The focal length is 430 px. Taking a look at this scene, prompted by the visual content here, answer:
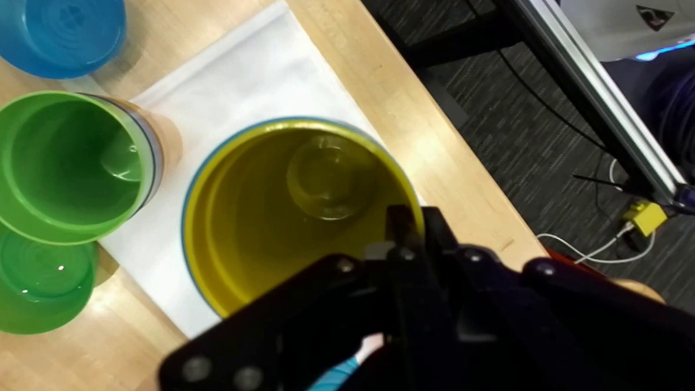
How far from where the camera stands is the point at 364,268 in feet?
0.397

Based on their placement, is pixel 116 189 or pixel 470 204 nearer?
pixel 116 189

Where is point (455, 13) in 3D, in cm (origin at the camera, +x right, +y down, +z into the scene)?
(36.8, -62.1, 146.7)

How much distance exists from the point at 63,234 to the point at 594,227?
1.830 meters

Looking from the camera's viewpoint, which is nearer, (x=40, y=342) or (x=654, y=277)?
(x=40, y=342)

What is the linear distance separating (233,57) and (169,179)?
0.467 feet

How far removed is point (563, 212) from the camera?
1.665m

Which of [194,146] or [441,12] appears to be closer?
[194,146]

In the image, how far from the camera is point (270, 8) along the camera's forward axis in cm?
43.7

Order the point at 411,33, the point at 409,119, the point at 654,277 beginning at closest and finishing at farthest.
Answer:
1. the point at 409,119
2. the point at 411,33
3. the point at 654,277

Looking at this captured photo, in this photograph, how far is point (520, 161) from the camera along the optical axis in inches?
62.65

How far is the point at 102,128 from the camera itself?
36.7 cm

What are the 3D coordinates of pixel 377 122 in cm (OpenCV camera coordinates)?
(3.4, -8.3, 48.6)

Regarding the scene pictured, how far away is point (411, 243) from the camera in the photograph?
0.136 metres

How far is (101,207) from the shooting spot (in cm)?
31.7

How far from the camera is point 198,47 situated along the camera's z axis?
0.432 meters

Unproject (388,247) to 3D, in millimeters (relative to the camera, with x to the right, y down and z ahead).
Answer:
(14, 17, 143)

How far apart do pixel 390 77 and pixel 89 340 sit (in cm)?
43.7

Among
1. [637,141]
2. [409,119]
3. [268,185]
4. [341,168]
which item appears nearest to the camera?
[268,185]

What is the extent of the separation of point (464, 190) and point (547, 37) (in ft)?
0.783

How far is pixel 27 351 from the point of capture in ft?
1.496

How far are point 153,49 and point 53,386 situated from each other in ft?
1.239

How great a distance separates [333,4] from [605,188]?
62.98 inches
